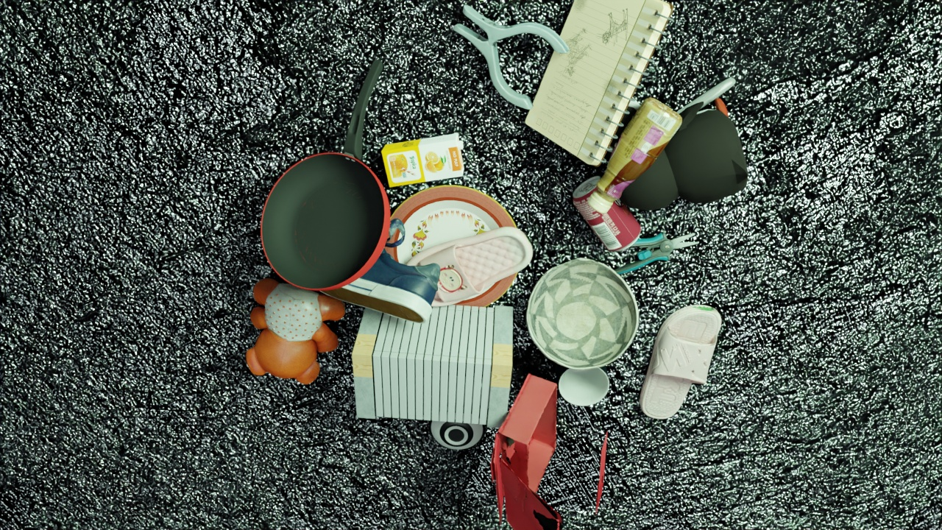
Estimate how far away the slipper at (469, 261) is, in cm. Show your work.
Opposite edges: (407, 264), (532, 247)
True span across the line of sight ≈ 20.3 cm
Apparent span = √((532 - 407)² + (264 - 247)²) = 126 px
Focal length ≈ 680 px
Distance from the camera = focal length × true span / apparent span = 680 × 20.3 / 126 = 109.6 cm
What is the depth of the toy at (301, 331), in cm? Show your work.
Opposite edges: (299, 288), (283, 378)
True span across the line of sight ≈ 15.9 cm
Apparent span = √((299 - 283)² + (378 - 288)²) = 91 px
Distance from the camera = focal length × true span / apparent span = 680 × 15.9 / 91 = 118.8 cm
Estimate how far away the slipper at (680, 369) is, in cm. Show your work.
Opposite edges: (696, 305), (664, 419)
True span across the line of sight ≈ 20.5 cm
Apparent span = √((696 - 664)² + (419 - 305)²) = 118 px
Distance from the camera = focal length × true span / apparent span = 680 × 20.5 / 118 = 118.1 cm
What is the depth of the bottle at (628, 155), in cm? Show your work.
Opposite edges: (667, 105), (595, 210)
True span across the line of sight ≈ 17.5 cm
Apparent span = √((667 - 595)² + (210 - 105)²) = 127 px
Distance from the camera = focal length × true span / apparent span = 680 × 17.5 / 127 = 93.7 cm
